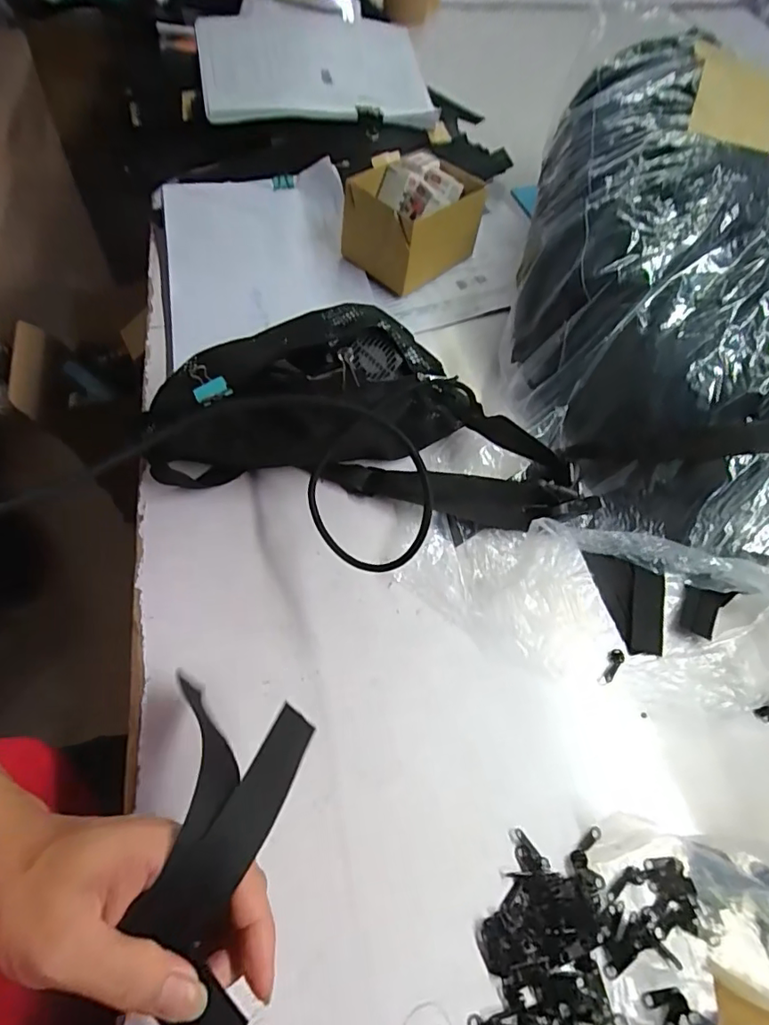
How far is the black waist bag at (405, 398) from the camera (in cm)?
46.2
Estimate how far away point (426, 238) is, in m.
0.563
